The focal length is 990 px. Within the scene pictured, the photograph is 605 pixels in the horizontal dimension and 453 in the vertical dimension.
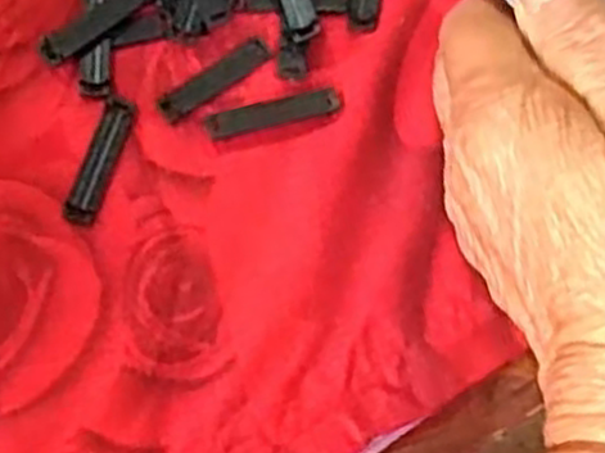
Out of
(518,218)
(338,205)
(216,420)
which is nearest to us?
(518,218)

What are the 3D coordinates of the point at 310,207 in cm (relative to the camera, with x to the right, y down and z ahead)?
(0.3, -0.6, 33.4)

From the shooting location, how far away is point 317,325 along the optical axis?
32.0 cm

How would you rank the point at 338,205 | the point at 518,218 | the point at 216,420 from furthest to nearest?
1. the point at 338,205
2. the point at 216,420
3. the point at 518,218

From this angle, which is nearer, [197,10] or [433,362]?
[433,362]

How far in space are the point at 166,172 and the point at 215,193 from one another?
0.059ft

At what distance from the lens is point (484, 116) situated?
0.694ft

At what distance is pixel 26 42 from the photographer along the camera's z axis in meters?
0.35

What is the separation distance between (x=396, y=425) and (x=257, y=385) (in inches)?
1.75

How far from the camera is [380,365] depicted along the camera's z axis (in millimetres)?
315

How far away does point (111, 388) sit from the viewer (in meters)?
0.31

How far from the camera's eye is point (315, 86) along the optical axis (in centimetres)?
35.0

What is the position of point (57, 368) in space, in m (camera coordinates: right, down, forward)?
(-0.076, 0.044, 0.308)

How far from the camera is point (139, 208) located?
33.0 centimetres

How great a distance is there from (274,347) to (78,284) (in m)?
0.07

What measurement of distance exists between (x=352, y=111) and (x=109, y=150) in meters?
0.08

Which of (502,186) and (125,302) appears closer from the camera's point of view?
(502,186)

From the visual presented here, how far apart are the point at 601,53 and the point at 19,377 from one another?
197 mm

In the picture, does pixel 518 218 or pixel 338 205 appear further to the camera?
pixel 338 205

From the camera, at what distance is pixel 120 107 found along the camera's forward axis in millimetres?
343

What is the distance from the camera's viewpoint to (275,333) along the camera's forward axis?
12.50 inches

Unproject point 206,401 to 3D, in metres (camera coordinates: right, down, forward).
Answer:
(-0.030, 0.054, 0.306)

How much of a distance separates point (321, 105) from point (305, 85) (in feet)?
0.03
